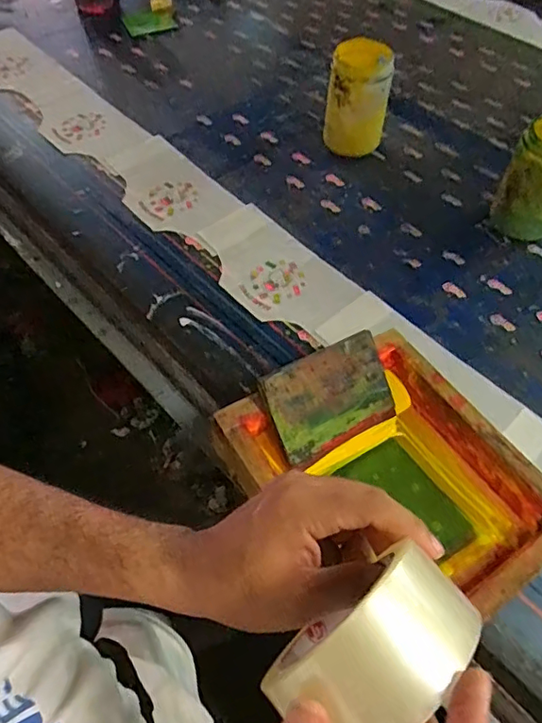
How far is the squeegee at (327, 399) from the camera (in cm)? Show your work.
Edges: (274, 425), (385, 375)
True span ≈ 12.8 cm
Span in pixels = √((385 - 274)² + (425 - 375)²) = 122 px
Focal length ≈ 540 px
Distance from the camera = focal length · true span / span in pixels = 540 · 12.8 / 122 = 56.7 cm
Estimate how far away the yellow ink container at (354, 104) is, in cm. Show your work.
Edges: (367, 37), (345, 157)
True span ≈ 19.2 cm
Span in pixels = √((367 - 345)² + (157 - 37)²) = 122 px
Distance from the camera = focal length · true span / span in pixels = 540 · 19.2 / 122 = 85.0 cm
